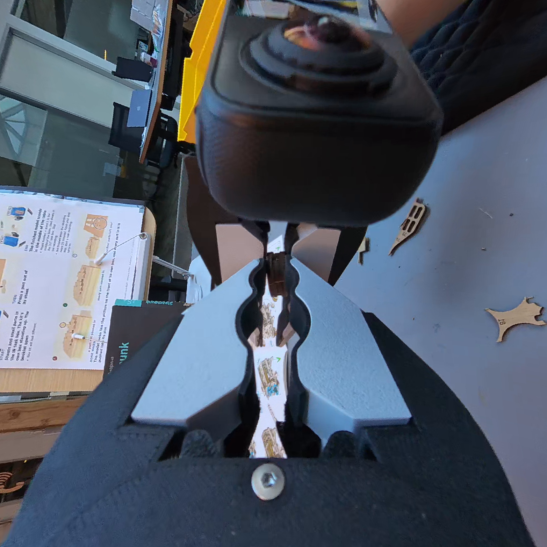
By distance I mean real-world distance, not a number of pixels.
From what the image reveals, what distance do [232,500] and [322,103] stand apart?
0.224ft

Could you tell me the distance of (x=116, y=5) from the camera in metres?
5.019

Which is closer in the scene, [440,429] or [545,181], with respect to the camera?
[440,429]

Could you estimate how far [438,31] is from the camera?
216mm

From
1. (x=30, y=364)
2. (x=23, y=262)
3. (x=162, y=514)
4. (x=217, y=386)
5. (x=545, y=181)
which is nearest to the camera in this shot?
(x=162, y=514)

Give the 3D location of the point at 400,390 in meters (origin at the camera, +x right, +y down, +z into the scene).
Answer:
(0.032, 0.029, 0.068)

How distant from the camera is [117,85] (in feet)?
15.296

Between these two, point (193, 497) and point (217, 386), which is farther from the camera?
point (217, 386)

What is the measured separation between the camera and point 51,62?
13.735 ft

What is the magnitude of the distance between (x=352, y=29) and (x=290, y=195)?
3.3cm

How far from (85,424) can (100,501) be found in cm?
2.1

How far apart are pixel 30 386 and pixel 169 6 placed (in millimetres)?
2957

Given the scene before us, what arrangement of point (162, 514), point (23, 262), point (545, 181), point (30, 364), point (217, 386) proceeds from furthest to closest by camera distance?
point (23, 262)
point (30, 364)
point (545, 181)
point (217, 386)
point (162, 514)

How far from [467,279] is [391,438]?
165 mm

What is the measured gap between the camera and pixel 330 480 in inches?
1.91

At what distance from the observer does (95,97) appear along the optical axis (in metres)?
4.410

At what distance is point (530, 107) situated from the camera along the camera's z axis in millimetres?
171

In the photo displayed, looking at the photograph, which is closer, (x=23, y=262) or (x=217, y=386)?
(x=217, y=386)

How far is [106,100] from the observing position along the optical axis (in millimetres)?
4502

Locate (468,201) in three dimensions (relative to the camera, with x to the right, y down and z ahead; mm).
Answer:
(133, -48, 191)

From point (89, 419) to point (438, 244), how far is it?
220 mm

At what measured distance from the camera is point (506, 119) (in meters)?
0.181

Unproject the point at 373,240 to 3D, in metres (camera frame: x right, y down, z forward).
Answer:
(0.091, -0.029, 0.253)
